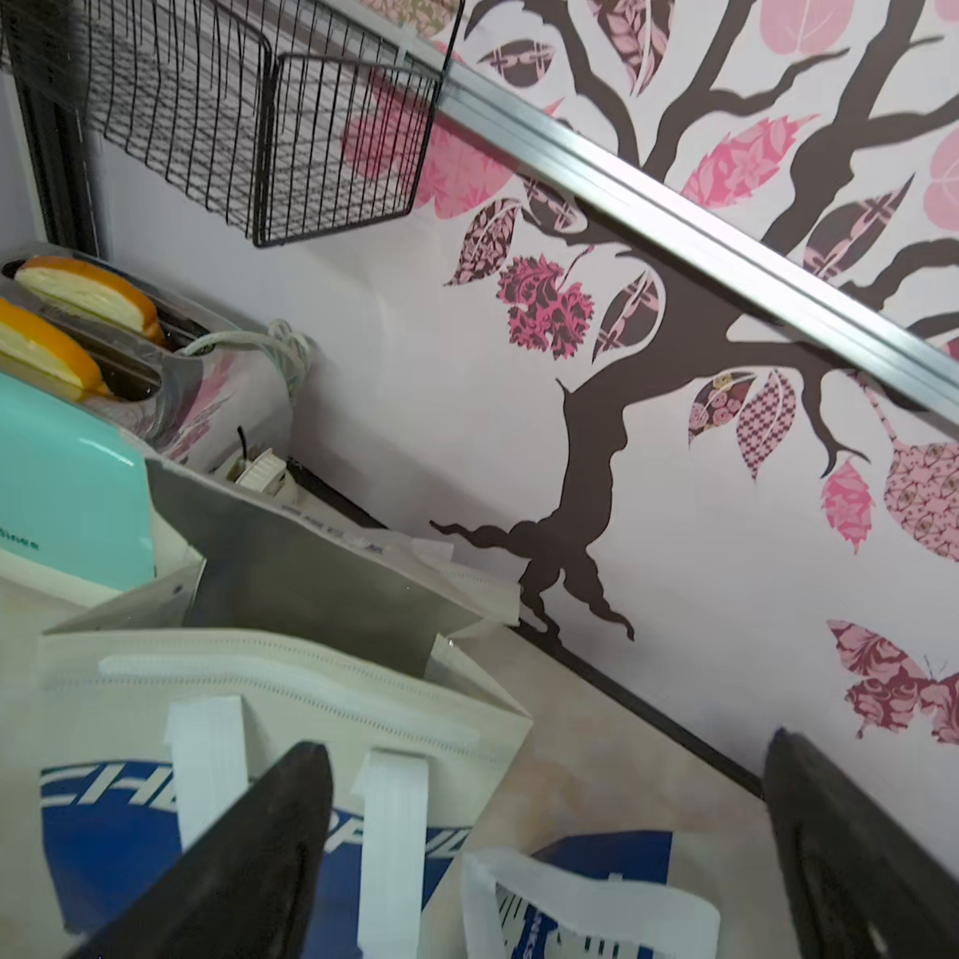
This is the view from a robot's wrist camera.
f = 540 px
How far forward must the end effector still travel before its fingertips come level with the white handle strap seen at (643,913) in m? Round it.
Answer:
0.07 meters
Side offset from my fingertips to the white handle strap seen at (643,913) in m? Round it.
Answer:
right 0.04 meters
How much higher or lower than the tool line is the white handle strap seen at (643,913), as seen by the wrist camera in m? Round it.
Answer:
down 0.20 meters
